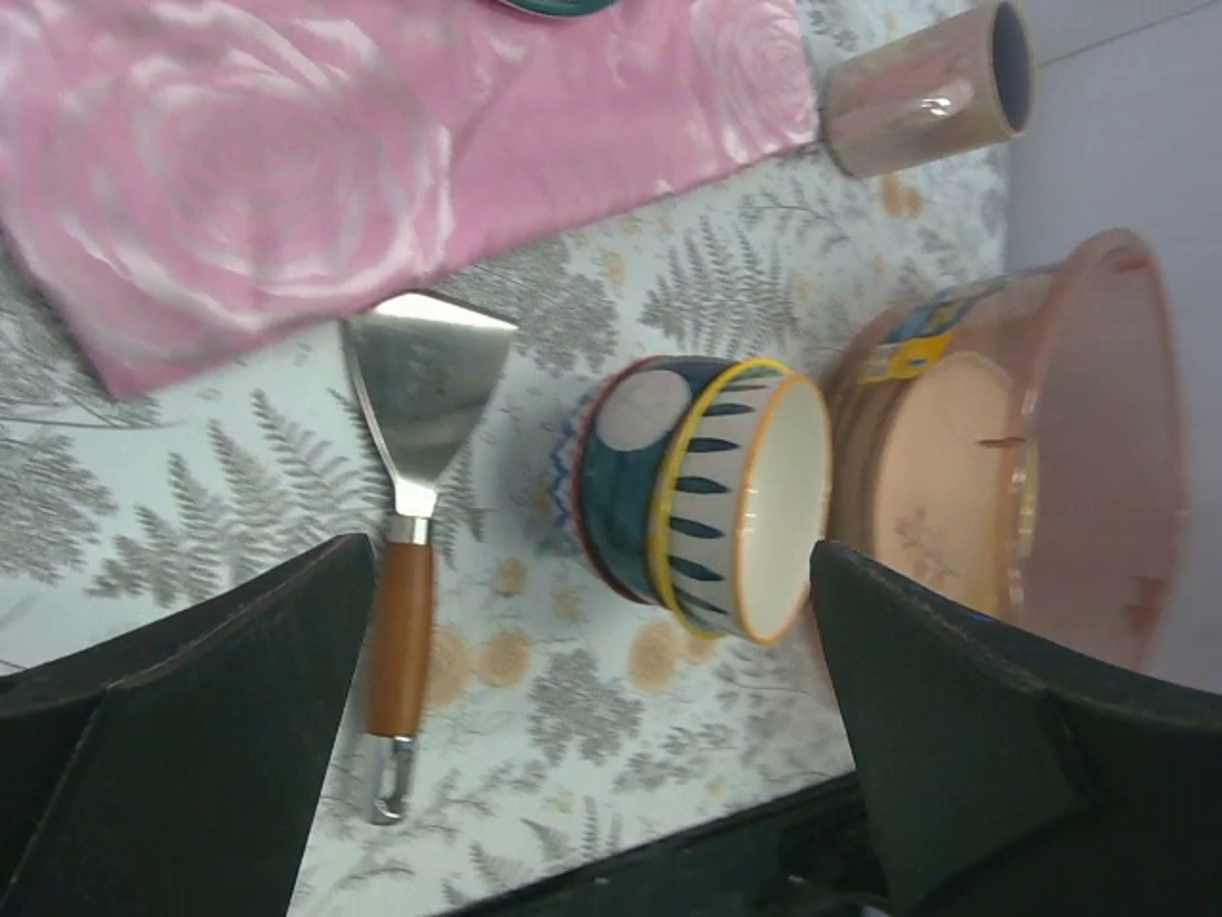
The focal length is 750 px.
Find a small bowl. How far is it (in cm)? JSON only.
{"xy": [745, 486], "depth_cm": 26.5}
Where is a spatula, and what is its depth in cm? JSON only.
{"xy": [426, 354], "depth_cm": 32.6}
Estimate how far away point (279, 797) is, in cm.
10.7
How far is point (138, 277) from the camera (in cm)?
23.6
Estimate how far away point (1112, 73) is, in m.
0.765
